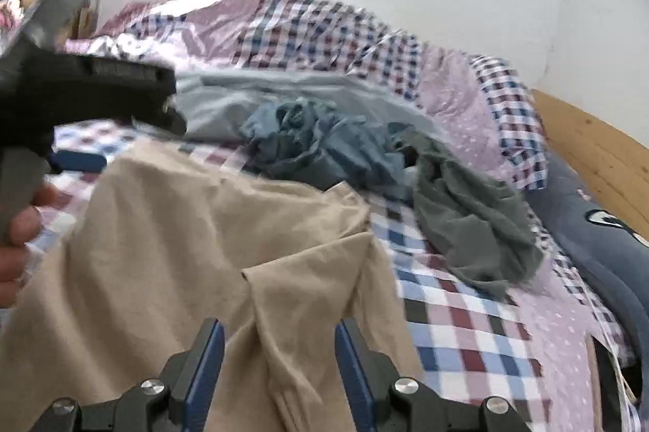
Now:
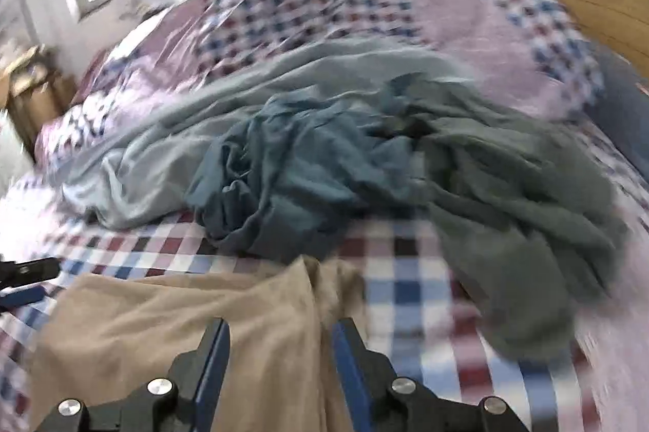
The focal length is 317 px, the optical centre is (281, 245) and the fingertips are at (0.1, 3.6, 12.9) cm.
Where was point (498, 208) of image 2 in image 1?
[464, 205]
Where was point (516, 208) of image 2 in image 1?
[476, 206]
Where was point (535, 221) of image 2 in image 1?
[486, 216]
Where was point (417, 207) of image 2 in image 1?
[400, 200]
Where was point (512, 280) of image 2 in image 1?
[470, 238]
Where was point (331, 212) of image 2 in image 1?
[354, 175]
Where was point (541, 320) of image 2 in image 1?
[486, 269]
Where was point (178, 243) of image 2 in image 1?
[223, 160]
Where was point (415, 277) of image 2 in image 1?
[401, 233]
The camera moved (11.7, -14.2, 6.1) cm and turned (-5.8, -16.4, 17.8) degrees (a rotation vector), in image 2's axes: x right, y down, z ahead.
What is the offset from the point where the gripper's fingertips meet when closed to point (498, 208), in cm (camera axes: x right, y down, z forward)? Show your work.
In image 1: (464, 205)
Lens distortion: too large to triangulate
Depth: about 20.9 cm
Right of the camera: about 17.4 cm
Down from the camera: about -3.0 cm
From the fingertips = (right, down, depth) - fingertips = (17.4, -3.0, 20.9) - (0.1, 3.6, 12.9) = (17.3, -6.6, 8.0) cm
Between the fingers? no
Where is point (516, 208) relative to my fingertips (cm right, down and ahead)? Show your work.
In image 1: (476, 206)
Lens distortion: too large to triangulate
Depth: about 19.7 cm
Right of the camera: about 18.4 cm
Down from the camera: about -2.9 cm
From the fingertips = (right, down, depth) - fingertips = (18.4, -2.9, 19.7) - (0.1, 3.6, 12.9) = (18.3, -6.5, 6.8) cm
Between the fingers? no
